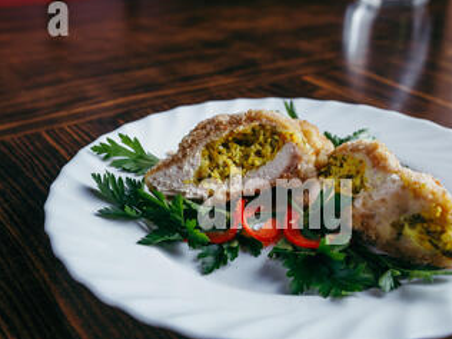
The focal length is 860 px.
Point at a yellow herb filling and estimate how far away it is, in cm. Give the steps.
Location: (241, 152)
Edges: (195, 173), (291, 133)
Apparent size = √((291 - 195)² + (173 - 133)²) = 104 px
Physical size ≈ 5.7 cm
Distance from the camera = focal length · physical size / apparent size = 860 · 5.7 / 104 = 47.1 cm
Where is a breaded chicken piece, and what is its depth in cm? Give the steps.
Location: (241, 155)
Edges: (145, 176), (326, 139)
Apparent size = √((326 - 145)² + (176 - 139)²) = 185 px
Physical size ≈ 10.2 cm
Distance from the camera = focal length · physical size / apparent size = 860 · 10.2 / 185 = 47.4 cm
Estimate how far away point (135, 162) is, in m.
0.475
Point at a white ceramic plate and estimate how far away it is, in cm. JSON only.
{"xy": [263, 279], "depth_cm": 40.8}
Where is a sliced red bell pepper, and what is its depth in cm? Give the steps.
Location: (263, 229)
Edges: (243, 216), (278, 239)
Apparent size = √((278 - 243)² + (239 - 216)²) = 42 px
Physical size ≈ 2.1 cm
Distance from the camera = focal length · physical size / apparent size = 860 · 2.1 / 42 = 43.0 cm
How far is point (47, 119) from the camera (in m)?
0.553
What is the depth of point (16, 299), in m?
0.386
